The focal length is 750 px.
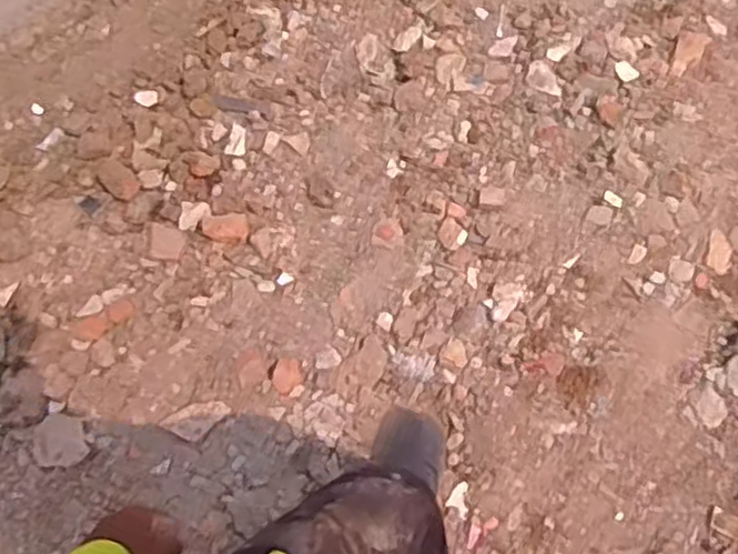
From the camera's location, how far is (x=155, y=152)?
1633 millimetres

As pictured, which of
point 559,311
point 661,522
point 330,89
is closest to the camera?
point 661,522

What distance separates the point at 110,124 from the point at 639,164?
1.147 meters

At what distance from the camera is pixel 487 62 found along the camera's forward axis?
168.5 centimetres

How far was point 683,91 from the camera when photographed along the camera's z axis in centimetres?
164.7

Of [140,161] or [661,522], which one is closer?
[661,522]

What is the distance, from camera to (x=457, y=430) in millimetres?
1437

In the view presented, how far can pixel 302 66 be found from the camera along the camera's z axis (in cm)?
170.3

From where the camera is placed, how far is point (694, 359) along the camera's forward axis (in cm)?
144.8

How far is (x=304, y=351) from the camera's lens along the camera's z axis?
4.836 ft

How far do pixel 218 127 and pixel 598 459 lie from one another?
103.5 cm

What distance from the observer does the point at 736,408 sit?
4.632 ft

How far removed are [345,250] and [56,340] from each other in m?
0.608

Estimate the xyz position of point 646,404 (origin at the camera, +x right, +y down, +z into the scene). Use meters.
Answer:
(0.519, 0.237, 1.422)

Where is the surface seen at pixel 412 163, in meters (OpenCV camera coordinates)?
(0.094, -0.246, 1.614)

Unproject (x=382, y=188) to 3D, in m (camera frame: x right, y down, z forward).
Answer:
(0.029, -0.191, 1.603)

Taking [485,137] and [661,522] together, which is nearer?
[661,522]

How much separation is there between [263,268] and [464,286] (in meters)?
0.415

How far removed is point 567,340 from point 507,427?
0.683ft

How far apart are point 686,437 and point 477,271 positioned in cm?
49.2

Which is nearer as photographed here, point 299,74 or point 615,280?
point 615,280

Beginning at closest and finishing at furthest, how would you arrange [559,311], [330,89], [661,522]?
[661,522]
[559,311]
[330,89]

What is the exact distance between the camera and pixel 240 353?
1500 mm
